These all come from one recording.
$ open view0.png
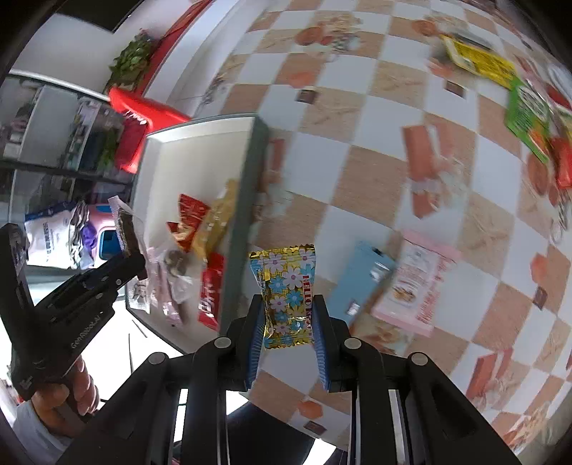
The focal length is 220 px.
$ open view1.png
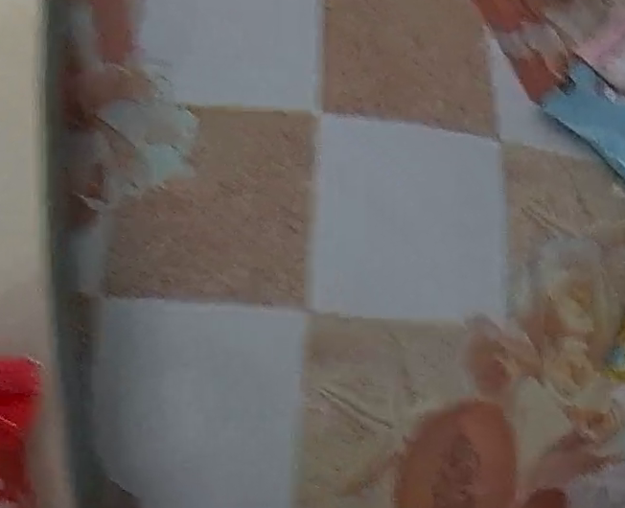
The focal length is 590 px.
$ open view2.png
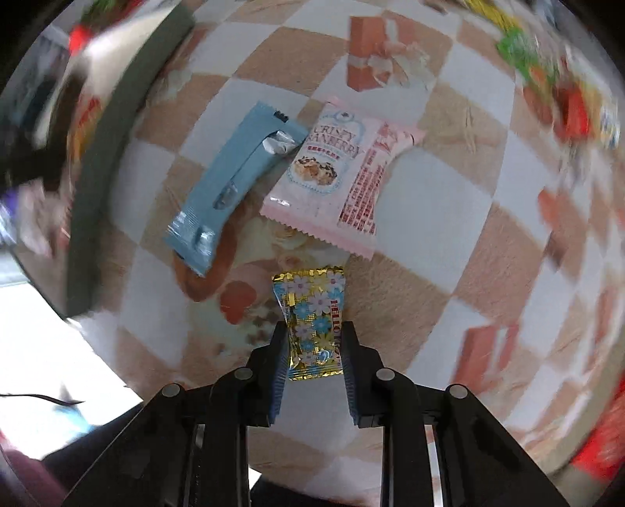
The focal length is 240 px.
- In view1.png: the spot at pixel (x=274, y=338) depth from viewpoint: 0.174 m
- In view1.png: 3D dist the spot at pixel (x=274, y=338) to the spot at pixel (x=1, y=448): 0.085 m
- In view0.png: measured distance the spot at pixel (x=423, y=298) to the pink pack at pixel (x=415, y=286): 0.013 m
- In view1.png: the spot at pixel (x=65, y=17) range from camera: 0.188 m
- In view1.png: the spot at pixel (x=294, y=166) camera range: 0.189 m
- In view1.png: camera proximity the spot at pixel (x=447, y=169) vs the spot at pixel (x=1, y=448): The spot at pixel (x=1, y=448)
